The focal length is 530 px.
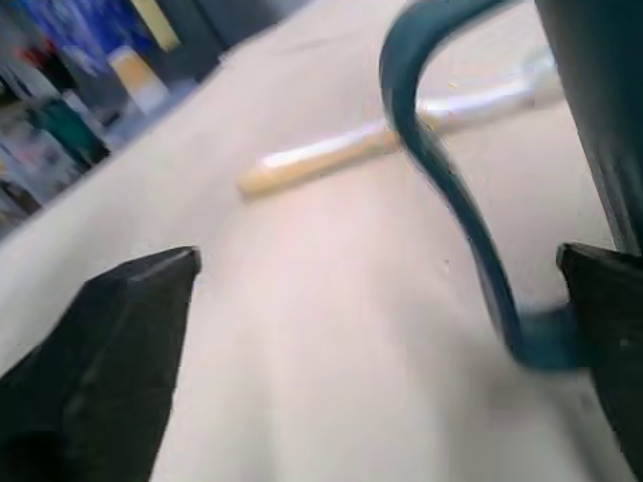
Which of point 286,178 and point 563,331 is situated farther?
point 286,178

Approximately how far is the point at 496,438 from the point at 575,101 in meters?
0.064

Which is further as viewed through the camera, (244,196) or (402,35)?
(244,196)

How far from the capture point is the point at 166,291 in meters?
0.085

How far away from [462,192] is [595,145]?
0.070 feet

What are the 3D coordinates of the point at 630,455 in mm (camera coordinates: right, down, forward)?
(52, 36, 85)

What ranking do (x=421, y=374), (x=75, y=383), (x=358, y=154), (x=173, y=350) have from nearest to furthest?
(x=75, y=383), (x=173, y=350), (x=421, y=374), (x=358, y=154)

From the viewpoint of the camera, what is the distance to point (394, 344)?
0.138 meters

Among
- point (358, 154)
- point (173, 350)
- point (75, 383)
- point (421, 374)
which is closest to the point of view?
point (75, 383)

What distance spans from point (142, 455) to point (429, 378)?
0.229 feet

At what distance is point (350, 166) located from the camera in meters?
0.240

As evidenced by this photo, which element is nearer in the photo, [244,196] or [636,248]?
[636,248]

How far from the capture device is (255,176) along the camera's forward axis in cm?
26.0

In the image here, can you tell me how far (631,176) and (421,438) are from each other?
0.068 m

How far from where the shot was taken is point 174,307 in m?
0.089

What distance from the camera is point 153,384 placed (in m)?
0.076

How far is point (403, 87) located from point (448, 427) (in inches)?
2.77

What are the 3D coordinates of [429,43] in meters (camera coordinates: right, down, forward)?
(0.015, -0.027, 0.072)

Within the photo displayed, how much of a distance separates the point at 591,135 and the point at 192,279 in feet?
0.244

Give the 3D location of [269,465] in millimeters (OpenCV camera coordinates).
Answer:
(-12, 54, 128)

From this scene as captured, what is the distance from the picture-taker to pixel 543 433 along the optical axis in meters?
0.095

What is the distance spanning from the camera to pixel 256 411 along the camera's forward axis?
14.5 cm

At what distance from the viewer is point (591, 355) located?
0.090 metres
